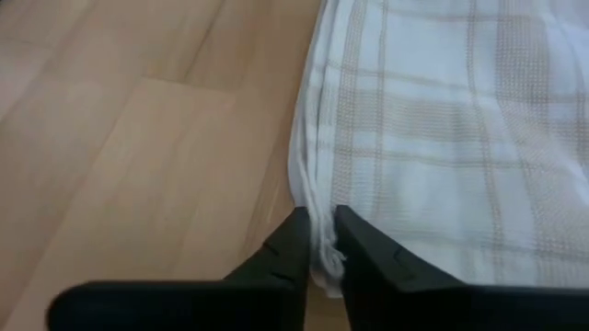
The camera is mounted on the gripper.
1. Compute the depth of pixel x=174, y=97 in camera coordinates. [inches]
Somewhere near 4.9 inches.
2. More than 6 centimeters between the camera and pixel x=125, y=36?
Yes
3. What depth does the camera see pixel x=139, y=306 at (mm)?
Looks like 35 millimeters.
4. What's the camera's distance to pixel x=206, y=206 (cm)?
I'd say 10.9 centimeters.
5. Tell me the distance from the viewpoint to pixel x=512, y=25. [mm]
Roughly 136 millimeters from the viewpoint.
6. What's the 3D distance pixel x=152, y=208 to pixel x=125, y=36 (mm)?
Roughly 84 millimeters.
